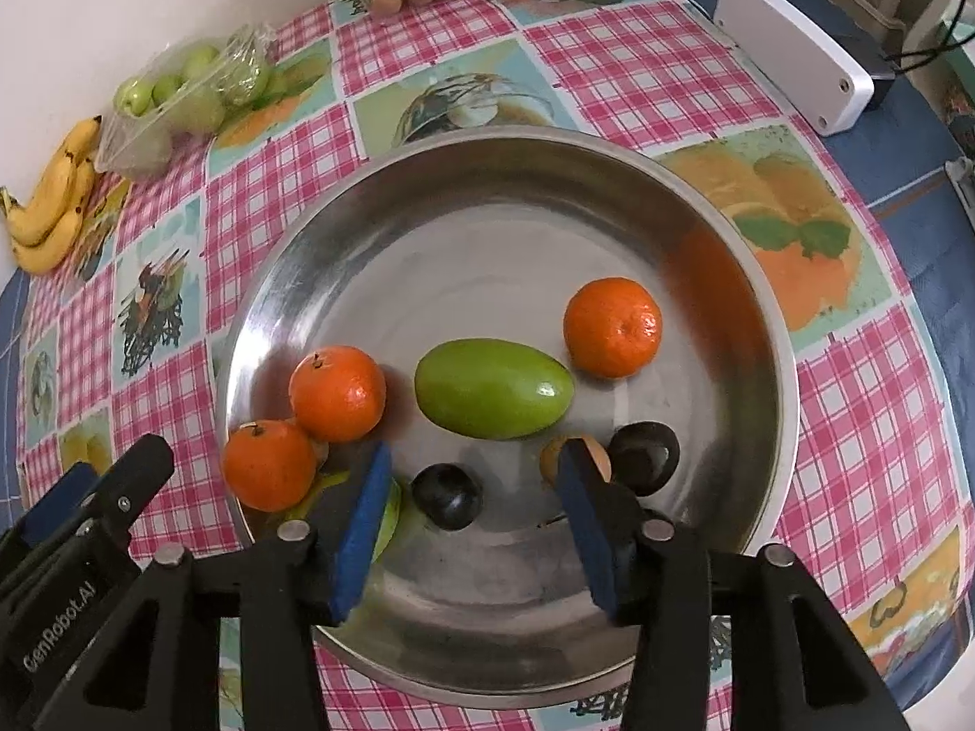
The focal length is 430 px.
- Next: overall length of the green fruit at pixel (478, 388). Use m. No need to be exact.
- ~0.06 meters.
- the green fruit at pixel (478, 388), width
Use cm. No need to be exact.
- ~4 centimeters.
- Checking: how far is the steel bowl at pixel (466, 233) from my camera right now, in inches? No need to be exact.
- ~8 inches.
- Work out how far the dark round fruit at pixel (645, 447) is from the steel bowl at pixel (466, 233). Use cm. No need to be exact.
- ~12 centimeters.
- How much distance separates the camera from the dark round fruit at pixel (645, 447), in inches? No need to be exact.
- ~5 inches.
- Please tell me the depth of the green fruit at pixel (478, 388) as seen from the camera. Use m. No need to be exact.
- ~0.14 meters.
